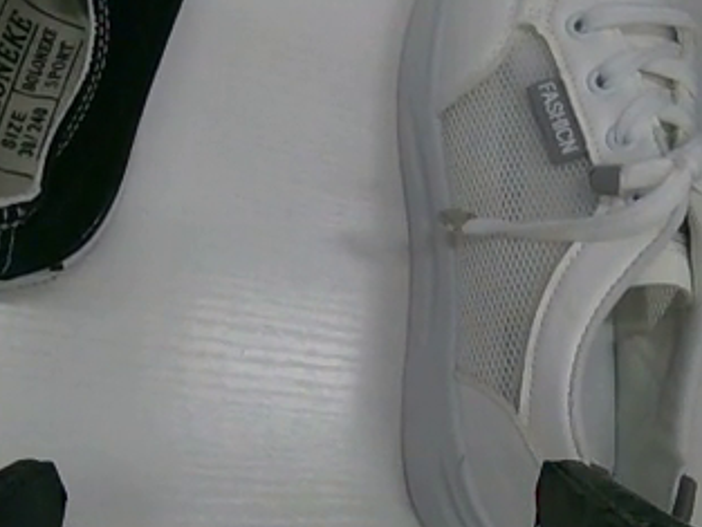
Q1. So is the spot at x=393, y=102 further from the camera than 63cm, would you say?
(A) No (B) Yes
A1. A

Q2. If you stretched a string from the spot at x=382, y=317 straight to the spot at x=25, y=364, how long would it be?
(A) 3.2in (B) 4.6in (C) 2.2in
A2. B

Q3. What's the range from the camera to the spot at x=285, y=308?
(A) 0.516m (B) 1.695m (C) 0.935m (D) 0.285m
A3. D

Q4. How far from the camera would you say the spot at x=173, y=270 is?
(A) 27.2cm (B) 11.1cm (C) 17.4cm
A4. A

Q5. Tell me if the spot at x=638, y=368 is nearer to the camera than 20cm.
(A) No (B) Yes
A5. A

